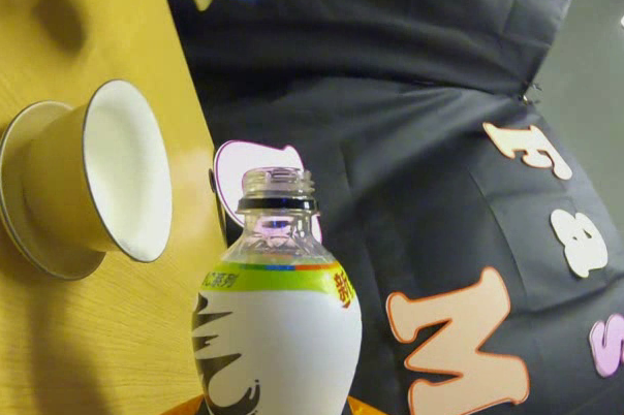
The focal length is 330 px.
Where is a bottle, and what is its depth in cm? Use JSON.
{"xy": [276, 320], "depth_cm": 8.2}
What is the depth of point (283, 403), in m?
0.085
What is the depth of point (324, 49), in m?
0.789
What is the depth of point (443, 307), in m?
0.592
